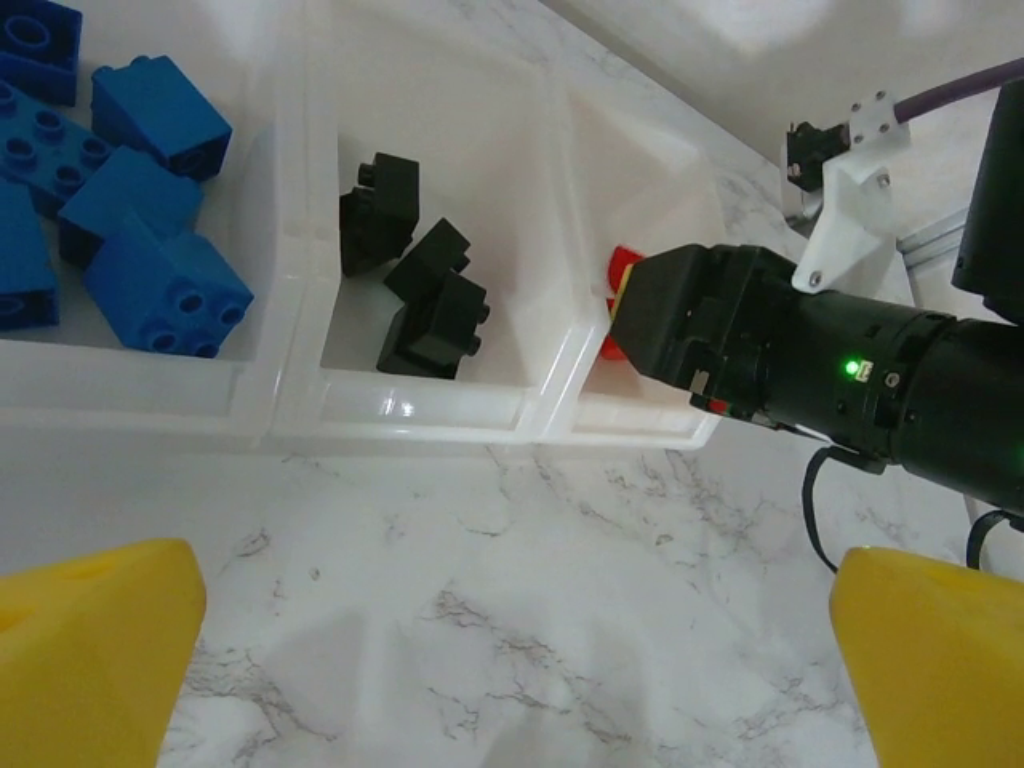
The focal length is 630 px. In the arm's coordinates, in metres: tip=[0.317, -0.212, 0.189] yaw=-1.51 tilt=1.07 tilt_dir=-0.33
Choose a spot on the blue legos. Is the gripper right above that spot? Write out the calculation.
Blue legos: at (152, 210)
Going straight down, the gripper lands at: (238, 624)
Offset right in the picture ≈ -0.064 m
Offset up in the picture ≈ 0.135 m
Picture right, in the arm's axes = (cos(yaw), sin(yaw)) = (cos(-1.51), sin(-1.51)) = (0.061, -0.998)
Picture up, in the arm's axes = (-sin(yaw), cos(yaw)) = (0.998, 0.061)
Move = offset right × picture right + offset up × picture up = -0.064 × (0.061, -0.998) + 0.135 × (0.998, 0.061) = (0.131, 0.072) m
New position = tip + move = (0.317, -0.212) + (0.131, 0.072) = (0.448, -0.140) m
Distance to move = √(0.131² + 0.072²) = 0.149 m
Lined up (within 0.02 m)? 0.149 ≥ 0.02, so no
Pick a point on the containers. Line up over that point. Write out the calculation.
Containers: at (402, 420)
Going straight down, the gripper lands at: (238, 624)
Offset right in the picture ≈ 0.041 m
Offset up in the picture ≈ 0.078 m
Picture right, in the arm's axes = (cos(yaw), sin(yaw)) = (cos(-1.51), sin(-1.51)) = (0.061, -0.998)
Picture up, in the arm's axes = (-sin(yaw), cos(yaw)) = (0.998, 0.061)
Move = offset right × picture right + offset up × picture up = 0.041 × (0.061, -0.998) + 0.078 × (0.998, 0.061) = (0.080, -0.036) m
New position = tip + move = (0.317, -0.212) + (0.080, -0.036) = (0.397, -0.248) m
Distance to move = √(0.080² + (-0.036)²) = 0.088 m
Lined up before moving (within 0.02 m)? 0.088 ≥ 0.02, so no
